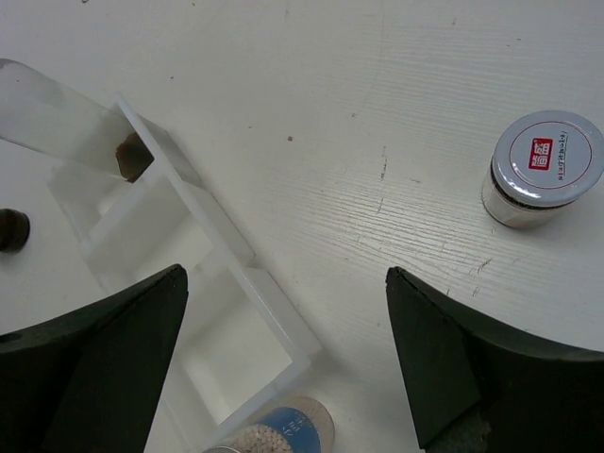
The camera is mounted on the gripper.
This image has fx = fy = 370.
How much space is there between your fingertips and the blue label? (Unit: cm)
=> 19.8
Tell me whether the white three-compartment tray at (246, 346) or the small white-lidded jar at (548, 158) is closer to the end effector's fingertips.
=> small white-lidded jar
